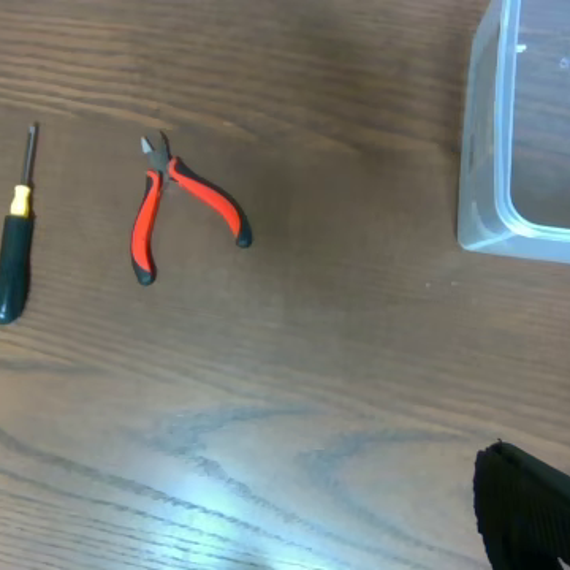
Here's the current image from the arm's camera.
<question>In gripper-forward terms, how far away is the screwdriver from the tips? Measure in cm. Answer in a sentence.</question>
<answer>The screwdriver is 25.0 centimetres ahead.</answer>
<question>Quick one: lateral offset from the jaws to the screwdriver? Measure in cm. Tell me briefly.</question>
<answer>15.1 centimetres to the left, roughly.</answer>
